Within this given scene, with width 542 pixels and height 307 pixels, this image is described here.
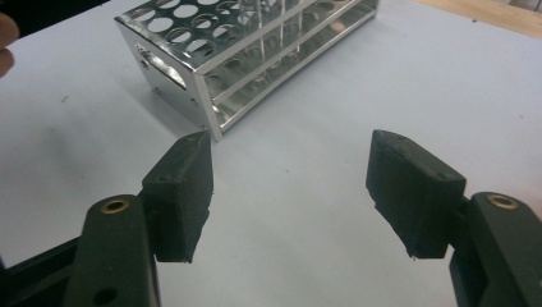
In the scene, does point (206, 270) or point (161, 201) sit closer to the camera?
point (161, 201)

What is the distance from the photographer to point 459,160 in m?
0.21

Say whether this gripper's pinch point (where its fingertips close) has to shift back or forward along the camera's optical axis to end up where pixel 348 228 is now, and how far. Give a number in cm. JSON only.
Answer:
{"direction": "forward", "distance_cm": 7.0}

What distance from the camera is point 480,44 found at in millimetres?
283

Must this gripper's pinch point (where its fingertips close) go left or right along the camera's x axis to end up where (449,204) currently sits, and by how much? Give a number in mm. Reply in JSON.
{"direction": "right", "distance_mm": 38}

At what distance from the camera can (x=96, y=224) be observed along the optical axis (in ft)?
0.21

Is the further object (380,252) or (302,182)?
(302,182)

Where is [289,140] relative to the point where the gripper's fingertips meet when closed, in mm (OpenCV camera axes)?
(7, -17, 115)

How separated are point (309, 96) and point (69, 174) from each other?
8.29 inches

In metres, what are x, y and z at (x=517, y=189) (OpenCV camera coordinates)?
(0.170, 0.025, 0.190)

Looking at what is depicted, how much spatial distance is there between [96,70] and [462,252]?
0.34 meters

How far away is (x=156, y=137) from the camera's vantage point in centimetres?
23.7

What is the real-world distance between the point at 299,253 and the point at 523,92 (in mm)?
243

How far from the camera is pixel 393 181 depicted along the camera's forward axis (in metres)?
0.09

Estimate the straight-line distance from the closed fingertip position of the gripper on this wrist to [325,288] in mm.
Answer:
91

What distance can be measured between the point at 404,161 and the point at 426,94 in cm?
20.2

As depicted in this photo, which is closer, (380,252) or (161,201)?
(161,201)

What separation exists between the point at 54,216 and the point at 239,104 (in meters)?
0.16

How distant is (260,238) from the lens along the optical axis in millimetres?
182

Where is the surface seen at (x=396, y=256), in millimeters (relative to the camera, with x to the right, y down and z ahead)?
(78, 64, 170)

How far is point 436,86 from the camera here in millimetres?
253

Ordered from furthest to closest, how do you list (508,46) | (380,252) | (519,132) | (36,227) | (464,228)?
(508,46), (519,132), (36,227), (380,252), (464,228)

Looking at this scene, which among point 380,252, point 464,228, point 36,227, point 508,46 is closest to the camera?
point 464,228

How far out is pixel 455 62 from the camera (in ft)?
0.89

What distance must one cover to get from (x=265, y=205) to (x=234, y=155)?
5.0 cm

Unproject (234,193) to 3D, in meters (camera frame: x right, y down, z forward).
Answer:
(-0.026, 0.029, 0.202)

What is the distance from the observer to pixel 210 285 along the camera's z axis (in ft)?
0.55
